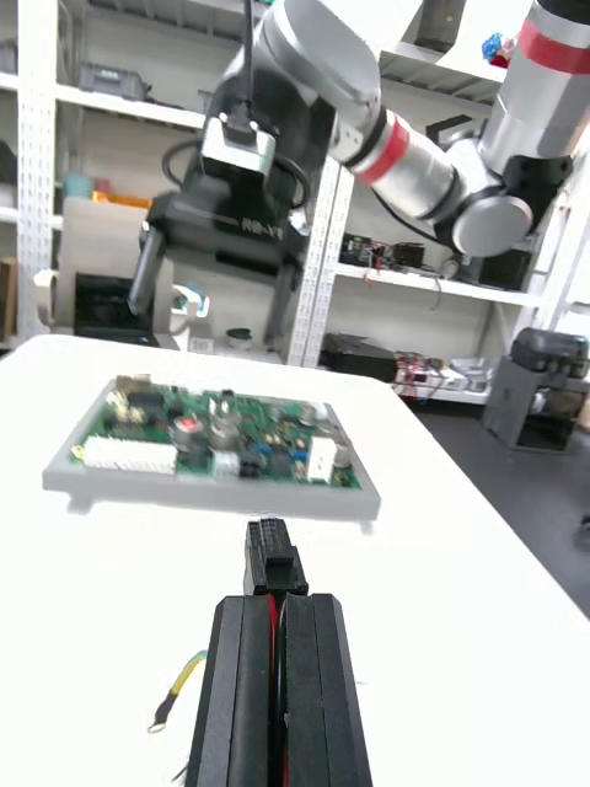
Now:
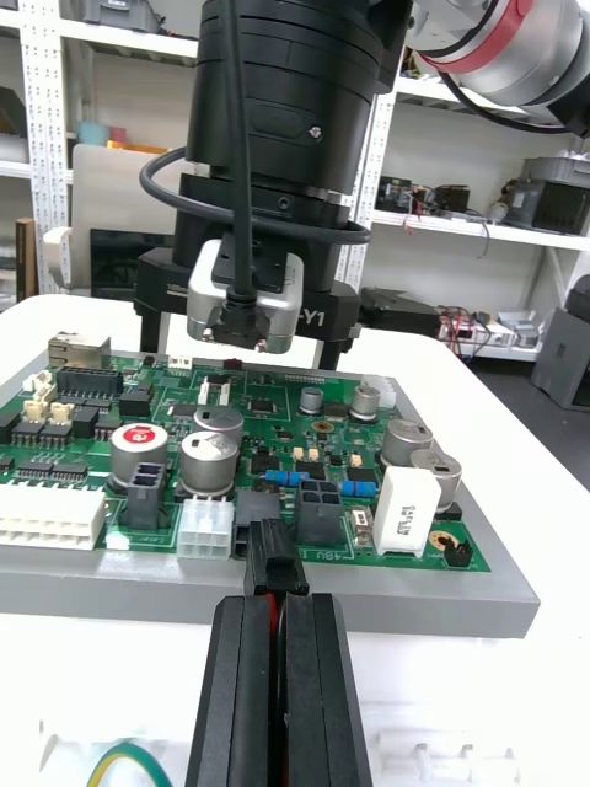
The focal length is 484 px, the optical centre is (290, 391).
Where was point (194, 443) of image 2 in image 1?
[217, 428]
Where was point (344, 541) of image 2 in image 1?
[290, 474]
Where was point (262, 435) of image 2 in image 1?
[248, 430]
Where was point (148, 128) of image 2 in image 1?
[130, 180]
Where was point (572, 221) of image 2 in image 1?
[513, 280]
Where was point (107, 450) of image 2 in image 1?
[164, 436]
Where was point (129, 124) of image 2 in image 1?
[113, 176]
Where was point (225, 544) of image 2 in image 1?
[236, 470]
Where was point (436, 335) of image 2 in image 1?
[393, 378]
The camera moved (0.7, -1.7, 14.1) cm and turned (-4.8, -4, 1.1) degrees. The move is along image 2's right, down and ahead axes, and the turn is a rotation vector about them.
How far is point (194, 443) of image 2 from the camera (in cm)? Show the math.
Same point in image 1: (217, 428)
Lens distortion: small
Without the rotation = (217, 428) rotated by (4.8, 4, -1.1) degrees = (252, 388)
Shift in x = 252 - 194 = 58 px
Pixels from centre = 252 - 290 = -38 px
Depth = (focal length * move right - pixels from centre * move ahead) / shift = (484 * 0.7 - (-38) * 14.1) / 58 = (338.8 - (-535.8)) / 58 = 874.6 / 58 = 15.1 cm
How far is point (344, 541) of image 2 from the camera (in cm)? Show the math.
Same point in image 1: (290, 474)
Lens distortion: small
Without the rotation = (290, 474) rotated by (4.8, 4, -1.1) degrees = (325, 433)
Shift in y = 433 - 541 = -108 px
Pixels from centre = 433 - 391 = 42 px
Depth = (focal length * move down - pixels from centre * move ahead) / shift = (484 * (-1.7) - 42 * 14.1) / (-108) = (-822.8 - 592.2) / (-108) = -1415 / (-108) = 13.1 cm
